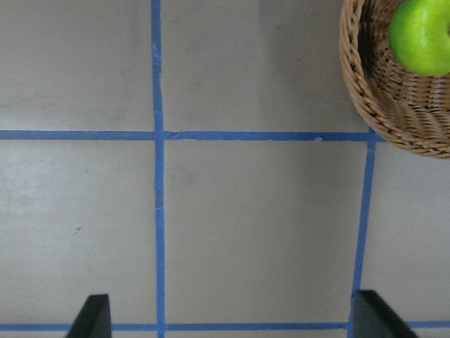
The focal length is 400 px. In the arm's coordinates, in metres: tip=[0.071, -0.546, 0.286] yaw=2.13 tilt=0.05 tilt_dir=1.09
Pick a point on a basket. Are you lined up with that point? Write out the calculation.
Basket: at (422, 114)
Where the gripper would land: (204, 169)
Gap right in the image ≈ 0.228 m
Gap up in the image ≈ 0.057 m
Image right, in the arm's axes = (cos(yaw), sin(yaw)) = (cos(2.13), sin(2.13)) = (-0.531, 0.848)
Image up, in the arm's axes = (-sin(yaw), cos(yaw)) = (-0.848, -0.531)
Move = gap right × image right + gap up × image up = 0.228 × (-0.531, 0.848) + 0.057 × (-0.848, -0.531) = (-0.169, 0.163) m
Target = tip + move = (0.071, -0.546) + (-0.169, 0.163) = (-0.098, -0.383) m
Length of the move = √((-0.169)² + 0.163²) = 0.235 m
Lined up (within 0.02 m)? 0.235 ≥ 0.02, so no
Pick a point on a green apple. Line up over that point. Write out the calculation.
Green apple: at (432, 23)
Where the gripper would land: (204, 169)
Gap right in the image ≈ 0.195 m
Gap up in the image ≈ 0.138 m
Image right, in the arm's axes = (cos(yaw), sin(yaw)) = (cos(2.13), sin(2.13)) = (-0.531, 0.848)
Image up, in the arm's axes = (-sin(yaw), cos(yaw)) = (-0.848, -0.531)
Move = gap right × image right + gap up × image up = 0.195 × (-0.531, 0.848) + 0.138 × (-0.848, -0.531) = (-0.221, 0.092) m
Target = tip + move = (0.071, -0.546) + (-0.221, 0.092) = (-0.150, -0.454) m
Length of the move = √((-0.221)² + 0.092²) = 0.239 m
Lined up before moving (within 0.02 m)? 0.239 ≥ 0.02, so no
